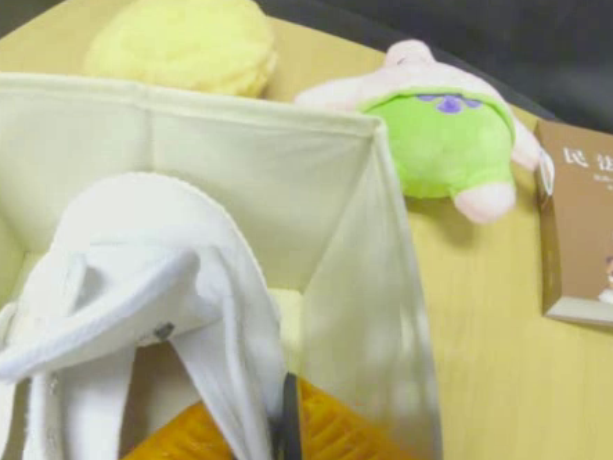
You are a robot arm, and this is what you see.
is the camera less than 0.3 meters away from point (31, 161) yes
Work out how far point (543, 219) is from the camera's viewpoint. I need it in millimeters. 411 millimeters
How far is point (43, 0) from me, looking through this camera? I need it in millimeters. 624 millimeters
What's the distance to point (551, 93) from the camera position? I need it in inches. 26 inches
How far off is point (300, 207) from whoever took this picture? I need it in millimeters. 214 millimeters
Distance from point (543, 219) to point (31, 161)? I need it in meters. 0.43 meters
